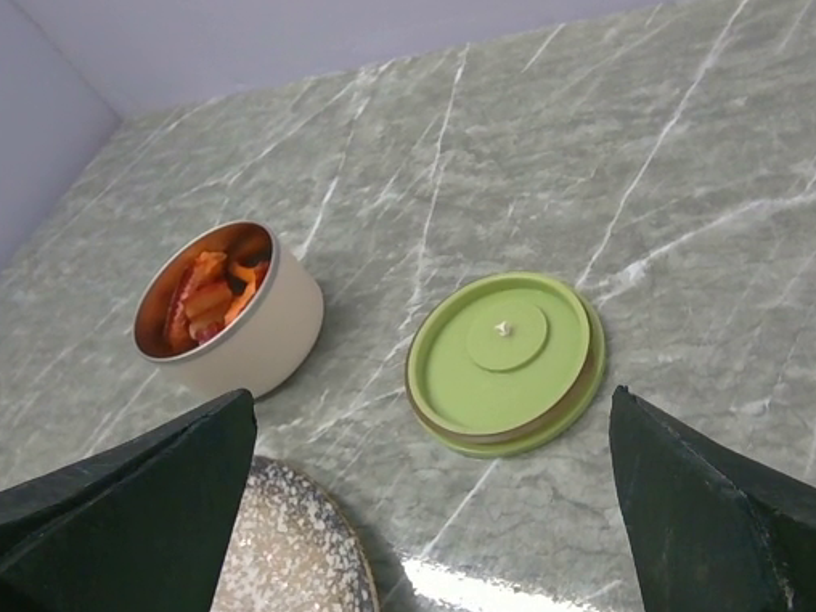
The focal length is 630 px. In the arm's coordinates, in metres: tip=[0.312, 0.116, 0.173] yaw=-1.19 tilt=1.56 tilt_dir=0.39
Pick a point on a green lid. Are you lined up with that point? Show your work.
Green lid: at (508, 355)
Where the gripper would land, going straight down: (604, 596)
Gap right in the picture ≈ -0.031 m
Gap up in the picture ≈ 0.124 m
Picture right, in the arm's axes = (cos(yaw), sin(yaw)) = (cos(-1.19), sin(-1.19)) = (0.372, -0.928)
Picture up, in the arm's axes = (-sin(yaw), cos(yaw)) = (0.928, 0.372)
Move = gap right × picture right + gap up × picture up = -0.031 × (0.372, -0.928) + 0.124 × (0.928, 0.372) = (0.104, 0.075) m
New position = tip + move = (0.312, 0.116) + (0.104, 0.075) = (0.416, 0.191) m
Length of the move = √(0.104² + 0.075²) = 0.128 m
Lined up (within 0.02 m)? 0.128 ≥ 0.02, so no
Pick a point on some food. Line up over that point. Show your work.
Food: at (216, 289)
Where the gripper would land, going straight down: (604, 596)
Gap right in the picture ≈ -0.227 m
Gap up in the picture ≈ 0.213 m
Picture right, in the arm's axes = (cos(yaw), sin(yaw)) = (cos(-1.19), sin(-1.19)) = (0.372, -0.928)
Picture up, in the arm's axes = (-sin(yaw), cos(yaw)) = (0.928, 0.372)
Move = gap right × picture right + gap up × picture up = -0.227 × (0.372, -0.928) + 0.213 × (0.928, 0.372) = (0.113, 0.290) m
New position = tip + move = (0.312, 0.116) + (0.113, 0.290) = (0.425, 0.406) m
Length of the move = √(0.113² + 0.290²) = 0.311 m
Already lined up (within 0.02 m)? 0.311 ≥ 0.02, so no
